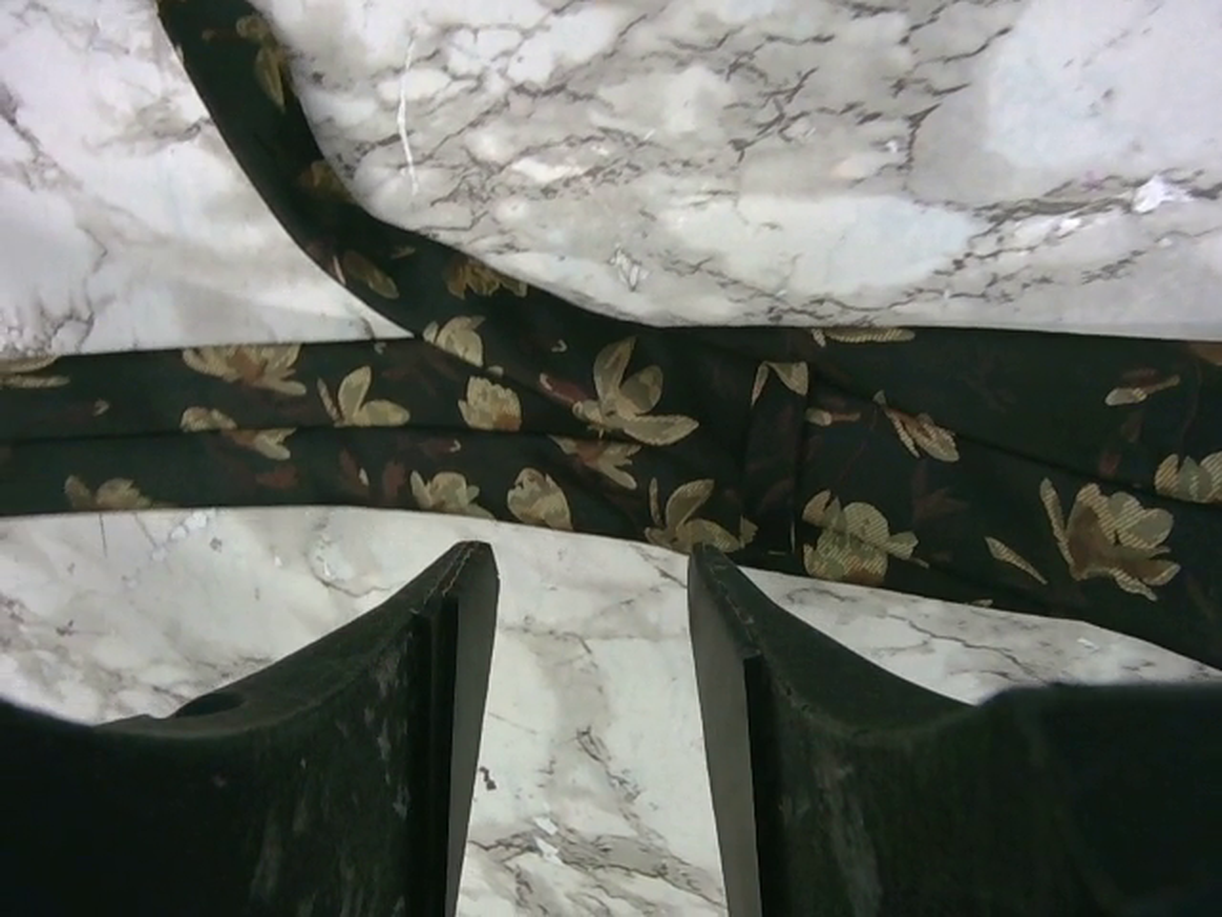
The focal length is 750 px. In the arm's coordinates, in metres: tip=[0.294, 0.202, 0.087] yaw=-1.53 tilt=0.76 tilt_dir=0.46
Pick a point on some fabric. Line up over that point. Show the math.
Fabric: at (1028, 472)
Where the gripper would land: (684, 491)
Gap right in the image ≈ 0.086 m
Gap up in the image ≈ 0.011 m
Image right, in the arm's axes = (cos(yaw), sin(yaw)) = (cos(-1.53), sin(-1.53)) = (0.041, -0.999)
Image up, in the arm's axes = (-sin(yaw), cos(yaw)) = (0.999, 0.041)
Move = gap right * image right + gap up * image up = 0.086 * (0.041, -0.999) + 0.011 * (0.999, 0.041) = (0.015, -0.085) m
Goal = tip + move = (0.294, 0.202) + (0.015, -0.085) = (0.309, 0.117) m
Distance to move = sqrt(0.015^2 + (-0.085)^2) = 0.086 m
Lined up before the move (within 0.02 m)? 0.086 >= 0.02, so no
